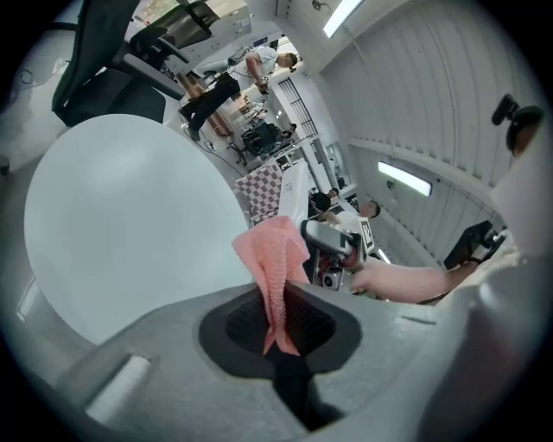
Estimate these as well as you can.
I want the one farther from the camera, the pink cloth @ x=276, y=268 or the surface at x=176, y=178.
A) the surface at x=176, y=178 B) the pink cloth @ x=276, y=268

A

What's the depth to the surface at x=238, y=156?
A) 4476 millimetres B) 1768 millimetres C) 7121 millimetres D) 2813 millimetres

D

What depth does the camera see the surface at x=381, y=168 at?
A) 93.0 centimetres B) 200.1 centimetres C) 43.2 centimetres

B

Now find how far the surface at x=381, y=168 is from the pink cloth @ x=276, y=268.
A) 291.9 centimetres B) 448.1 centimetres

A

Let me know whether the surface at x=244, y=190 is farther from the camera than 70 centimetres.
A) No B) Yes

B

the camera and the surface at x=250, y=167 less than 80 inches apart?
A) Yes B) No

B

